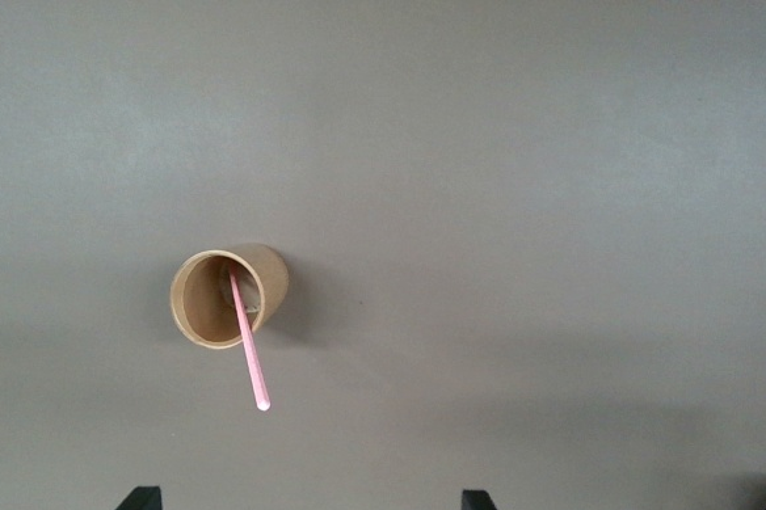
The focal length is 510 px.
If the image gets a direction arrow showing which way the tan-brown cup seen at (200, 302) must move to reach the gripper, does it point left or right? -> Right.
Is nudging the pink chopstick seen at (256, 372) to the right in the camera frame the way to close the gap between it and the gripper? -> Yes.
